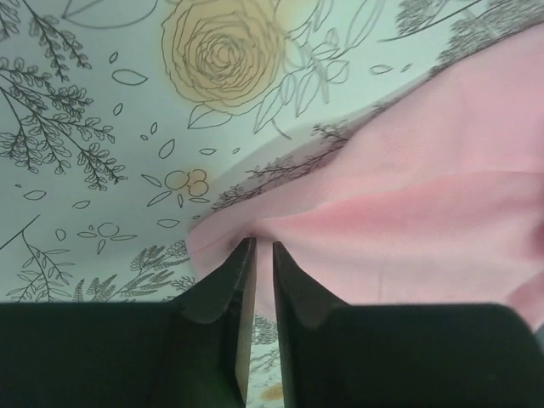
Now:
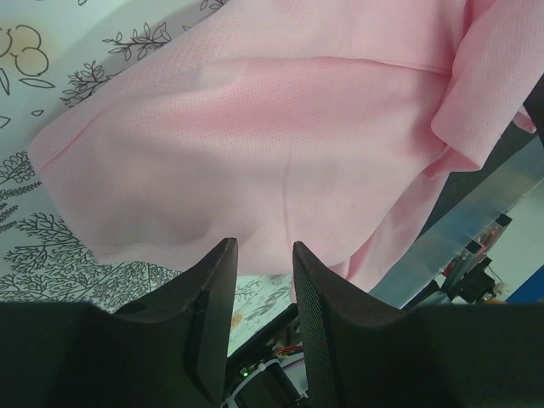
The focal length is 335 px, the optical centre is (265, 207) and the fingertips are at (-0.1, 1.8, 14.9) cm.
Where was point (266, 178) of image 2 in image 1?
[364, 266]
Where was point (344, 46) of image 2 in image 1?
[453, 166]
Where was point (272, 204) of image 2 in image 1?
[367, 287]
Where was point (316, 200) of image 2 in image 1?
[412, 288]
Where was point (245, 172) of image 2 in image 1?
[345, 261]
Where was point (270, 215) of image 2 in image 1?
[365, 295]
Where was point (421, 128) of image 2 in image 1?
[540, 233]
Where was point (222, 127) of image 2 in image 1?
[329, 227]
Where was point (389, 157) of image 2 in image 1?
[499, 259]
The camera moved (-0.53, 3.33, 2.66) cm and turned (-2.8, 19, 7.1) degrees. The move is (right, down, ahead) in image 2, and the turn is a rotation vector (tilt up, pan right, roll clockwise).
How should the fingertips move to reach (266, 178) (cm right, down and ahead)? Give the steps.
Match in image 1: (364, 266)
Lens distortion: small
Without the rotation = (364, 266) rotated by (2.8, -19, -7.1) degrees = (255, 242)
Shift in y = 242 - 178 = 64 px
Pixels from centre = 242 - 207 = 35 px
Depth = (focal length × move down - pixels from centre × move ahead) / shift = (335 × 3.33 - 35 × 2.66) / 64 = (1115.55 - 93.1) / 64 = 1022.45 / 64 = 16.0 cm
Right of the camera = (x - centre x) × depth / focal length = (266 - 265) × 16.0 / 335 = 0.0 cm
Down from the camera = (y - centre y) × depth / focal length = (178 - 207) × 16.0 / 335 = -1.4 cm
From the fingertips = (right, down, depth) - fingertips = (0.0, -1.4, 16.0) - (-0.1, 1.8, 14.9) = (0.1, -3.2, 1.1) cm
Between the fingers? no
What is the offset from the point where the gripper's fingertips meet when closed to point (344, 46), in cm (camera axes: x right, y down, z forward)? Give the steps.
Match in image 1: (453, 166)
Lens distortion: small
Without the rotation = (453, 166) rotated by (2.8, -19, -7.1) degrees = (320, 141)
Shift in y = 141 - 46 = 95 px
Pixels from centre = 141 - 207 = -66 px
Depth = (focal length × move down - pixels from centre × move ahead) / shift = (335 × 3.33 - (-66) × 2.66) / 95 = (1115.55 - (-175.56)) / 95 = 1291.11 / 95 = 13.6 cm
Right of the camera = (x - centre x) × depth / focal length = (344 - 265) × 13.6 / 335 = 3.2 cm
Down from the camera = (y - centre y) × depth / focal length = (46 - 207) × 13.6 / 335 = -6.5 cm
From the fingertips = (right, down, depth) - fingertips = (3.2, -6.5, 13.6) - (-0.1, 1.8, 14.9) = (3.3, -8.3, -1.3) cm
Between the fingers? no
